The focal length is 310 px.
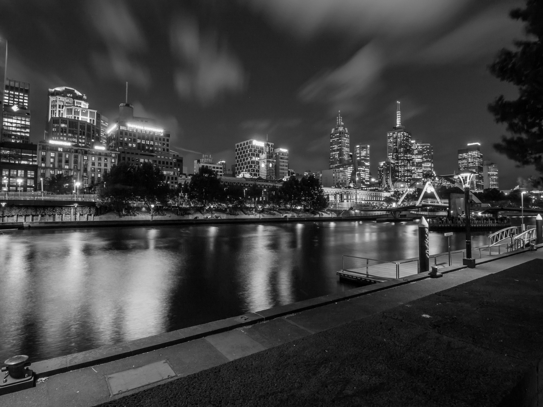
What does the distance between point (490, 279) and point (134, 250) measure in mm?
28791

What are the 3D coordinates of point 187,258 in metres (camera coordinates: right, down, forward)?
(-7.13, 4.71, 26.36)

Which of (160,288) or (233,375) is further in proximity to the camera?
(160,288)

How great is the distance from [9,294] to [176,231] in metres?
37.1

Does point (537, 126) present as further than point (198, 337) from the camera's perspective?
Yes

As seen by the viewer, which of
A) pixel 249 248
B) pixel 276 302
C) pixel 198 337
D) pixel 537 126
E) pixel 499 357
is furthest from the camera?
pixel 249 248

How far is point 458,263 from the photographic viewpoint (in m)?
16.6

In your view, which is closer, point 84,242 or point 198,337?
point 198,337

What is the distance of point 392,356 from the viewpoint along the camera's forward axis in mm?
5626

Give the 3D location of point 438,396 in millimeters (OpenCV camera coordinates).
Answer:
(2414, 2798, 4419)

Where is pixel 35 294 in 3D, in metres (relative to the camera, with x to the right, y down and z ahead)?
(-11.77, 4.54, 15.67)

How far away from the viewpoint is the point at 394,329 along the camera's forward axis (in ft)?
22.7

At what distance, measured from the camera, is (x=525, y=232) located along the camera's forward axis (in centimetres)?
2192

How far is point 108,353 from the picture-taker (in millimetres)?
6022

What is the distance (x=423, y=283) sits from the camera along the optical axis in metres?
11.6

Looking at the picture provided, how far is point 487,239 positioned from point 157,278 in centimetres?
4634

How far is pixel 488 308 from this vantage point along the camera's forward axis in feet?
27.3

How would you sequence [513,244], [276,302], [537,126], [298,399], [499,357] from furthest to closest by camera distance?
[513,244], [276,302], [537,126], [499,357], [298,399]

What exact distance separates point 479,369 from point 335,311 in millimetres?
3774

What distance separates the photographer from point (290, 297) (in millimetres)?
15206

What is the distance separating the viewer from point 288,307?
8794mm

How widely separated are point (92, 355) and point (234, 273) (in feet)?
49.7

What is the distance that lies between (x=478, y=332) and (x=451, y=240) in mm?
42551
